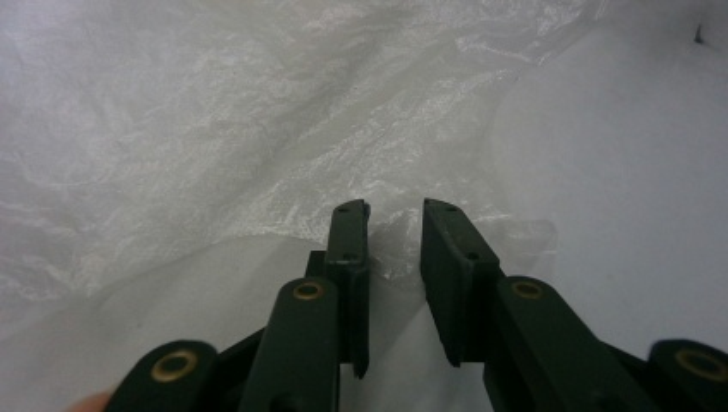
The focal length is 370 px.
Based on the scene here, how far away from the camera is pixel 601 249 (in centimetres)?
11.2

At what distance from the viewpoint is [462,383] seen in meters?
0.083

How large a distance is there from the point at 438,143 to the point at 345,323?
0.190 ft

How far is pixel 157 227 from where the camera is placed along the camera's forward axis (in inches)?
3.85

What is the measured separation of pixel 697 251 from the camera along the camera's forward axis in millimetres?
113

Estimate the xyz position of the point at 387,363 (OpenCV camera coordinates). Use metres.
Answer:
(0.006, 0.036, 0.085)

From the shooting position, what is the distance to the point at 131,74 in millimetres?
122

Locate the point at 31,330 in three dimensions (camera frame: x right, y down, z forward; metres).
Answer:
(-0.080, 0.030, 0.089)

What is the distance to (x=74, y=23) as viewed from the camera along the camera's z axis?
132mm

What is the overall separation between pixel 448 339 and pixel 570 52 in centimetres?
11.9

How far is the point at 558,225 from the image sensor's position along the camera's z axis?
0.096m

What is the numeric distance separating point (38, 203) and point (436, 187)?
10.7 centimetres

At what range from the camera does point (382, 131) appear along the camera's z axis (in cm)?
10.9

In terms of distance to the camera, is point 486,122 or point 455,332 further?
point 486,122

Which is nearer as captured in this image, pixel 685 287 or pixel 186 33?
pixel 685 287

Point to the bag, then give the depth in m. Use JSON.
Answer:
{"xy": [213, 129], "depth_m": 0.110}

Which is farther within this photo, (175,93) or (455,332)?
(175,93)

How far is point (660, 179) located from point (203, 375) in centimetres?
14.3
